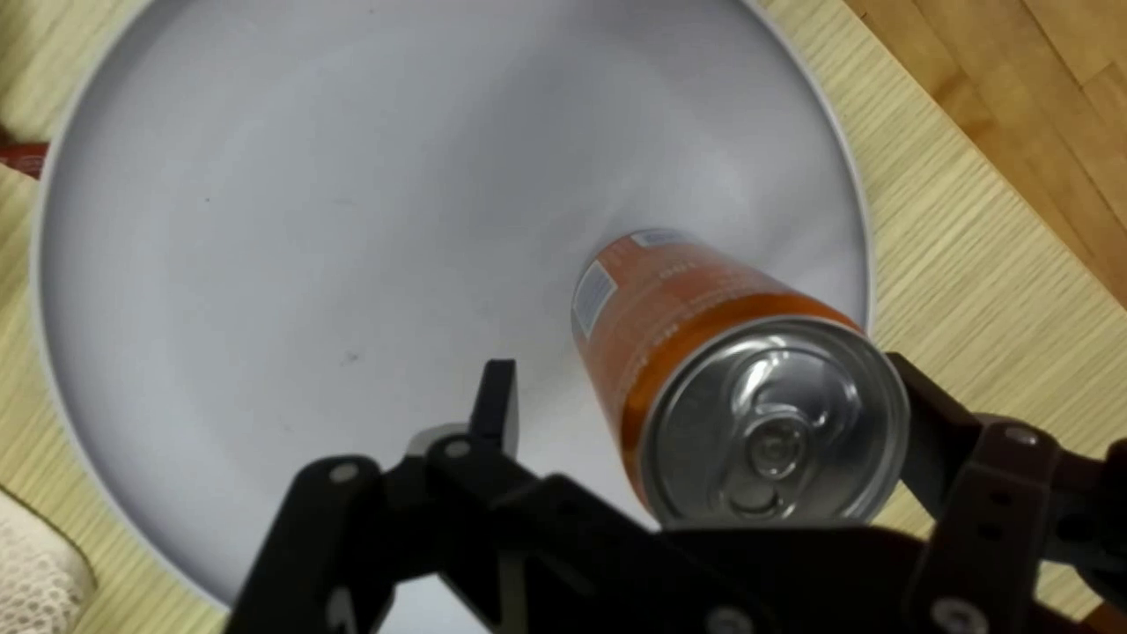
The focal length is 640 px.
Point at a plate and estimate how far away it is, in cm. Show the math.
Pixel: (349, 170)
Edge pixels: (41, 329), (856, 179)
Size in the image = √((856 − 41)² + (329 − 179)²) = 829 px
Actual size ≈ 26.0 cm
Distance = focal length × actual size / size in the image = 640 × 26.0 / 829 = 20.1 cm
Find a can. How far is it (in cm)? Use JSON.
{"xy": [749, 390], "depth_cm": 12.3}
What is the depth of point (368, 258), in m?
0.21
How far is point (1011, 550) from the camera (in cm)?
7.8
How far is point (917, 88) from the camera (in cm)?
21.4
